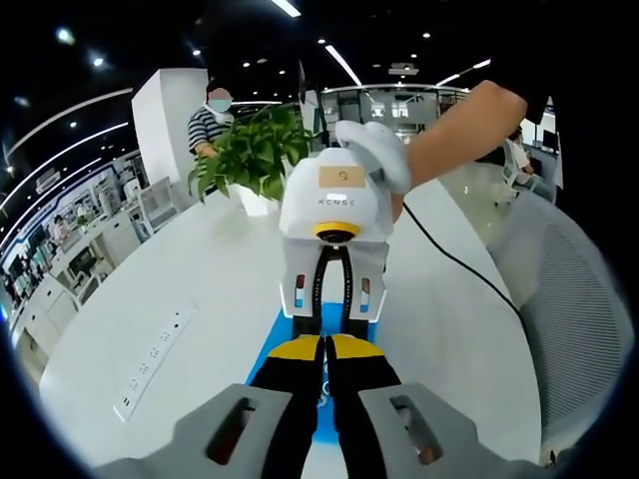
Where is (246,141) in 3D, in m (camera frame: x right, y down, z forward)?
(-0.215, -0.274, 0.512)

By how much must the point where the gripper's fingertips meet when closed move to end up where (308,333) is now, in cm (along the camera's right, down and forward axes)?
(-1.6, 1.6, 4.0)

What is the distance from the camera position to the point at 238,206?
2.633 feet

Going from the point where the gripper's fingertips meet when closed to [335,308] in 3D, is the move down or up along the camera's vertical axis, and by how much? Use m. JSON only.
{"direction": "down", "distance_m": 0.028}

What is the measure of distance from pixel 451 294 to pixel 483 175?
14.620 ft

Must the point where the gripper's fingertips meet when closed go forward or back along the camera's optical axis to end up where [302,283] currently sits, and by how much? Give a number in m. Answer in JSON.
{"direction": "forward", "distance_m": 0.050}

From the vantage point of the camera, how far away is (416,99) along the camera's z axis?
457.3cm

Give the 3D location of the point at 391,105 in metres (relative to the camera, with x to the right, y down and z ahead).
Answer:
(1.953, -3.877, 4.942)

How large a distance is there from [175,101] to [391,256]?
11.187 ft

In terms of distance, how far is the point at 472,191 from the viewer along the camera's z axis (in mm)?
2613

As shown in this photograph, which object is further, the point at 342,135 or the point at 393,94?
the point at 393,94

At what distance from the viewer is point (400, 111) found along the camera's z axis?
494.3 centimetres

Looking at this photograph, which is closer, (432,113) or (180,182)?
(180,182)

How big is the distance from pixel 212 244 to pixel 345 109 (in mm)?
6388

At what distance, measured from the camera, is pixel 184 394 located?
0.621 ft

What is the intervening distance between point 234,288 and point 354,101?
6458mm

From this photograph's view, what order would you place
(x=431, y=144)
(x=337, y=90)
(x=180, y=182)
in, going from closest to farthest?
1. (x=431, y=144)
2. (x=180, y=182)
3. (x=337, y=90)

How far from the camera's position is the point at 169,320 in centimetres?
31.4

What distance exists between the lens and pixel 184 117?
2178mm

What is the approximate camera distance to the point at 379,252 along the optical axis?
16.4 cm

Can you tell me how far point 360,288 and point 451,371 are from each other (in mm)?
181

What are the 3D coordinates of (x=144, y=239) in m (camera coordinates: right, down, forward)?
(-2.048, -0.013, 1.761)

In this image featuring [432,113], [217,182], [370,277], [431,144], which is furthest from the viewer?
[432,113]

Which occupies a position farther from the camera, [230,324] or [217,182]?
[217,182]

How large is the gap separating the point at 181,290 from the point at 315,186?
17.71 inches

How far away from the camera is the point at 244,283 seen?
1.286 feet

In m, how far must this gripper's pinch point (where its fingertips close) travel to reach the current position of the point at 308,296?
0.052
